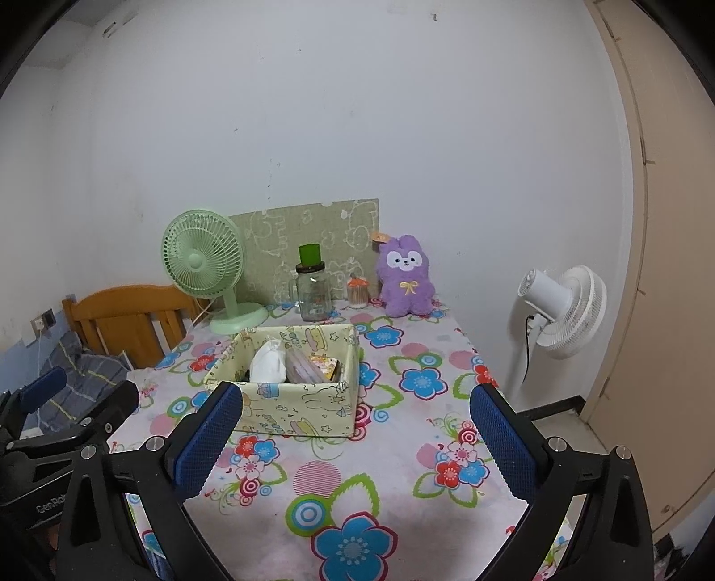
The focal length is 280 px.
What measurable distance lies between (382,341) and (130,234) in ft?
3.055

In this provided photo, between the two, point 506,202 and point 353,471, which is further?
point 506,202

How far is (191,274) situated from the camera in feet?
1.781

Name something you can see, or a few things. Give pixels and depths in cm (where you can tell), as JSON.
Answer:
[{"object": "white standing fan", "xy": [565, 311], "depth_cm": 60.3}, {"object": "beige door", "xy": [662, 268]}]

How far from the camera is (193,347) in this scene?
597 mm

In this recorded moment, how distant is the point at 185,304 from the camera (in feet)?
2.559

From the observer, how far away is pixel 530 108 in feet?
1.864

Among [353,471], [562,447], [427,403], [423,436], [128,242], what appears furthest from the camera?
[128,242]

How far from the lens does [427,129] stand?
625 mm

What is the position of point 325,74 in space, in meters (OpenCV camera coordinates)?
(-0.084, -0.641, 0.557)

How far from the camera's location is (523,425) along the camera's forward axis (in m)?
0.073

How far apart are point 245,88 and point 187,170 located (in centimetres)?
30.2

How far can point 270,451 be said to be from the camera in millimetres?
323

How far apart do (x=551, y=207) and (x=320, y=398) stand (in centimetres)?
89.7

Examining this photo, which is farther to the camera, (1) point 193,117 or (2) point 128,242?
(2) point 128,242

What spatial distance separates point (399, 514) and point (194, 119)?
102.0 centimetres

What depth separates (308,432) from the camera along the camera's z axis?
0.336m

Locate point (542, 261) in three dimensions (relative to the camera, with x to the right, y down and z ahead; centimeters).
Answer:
(62.8, -15.1, 76.4)
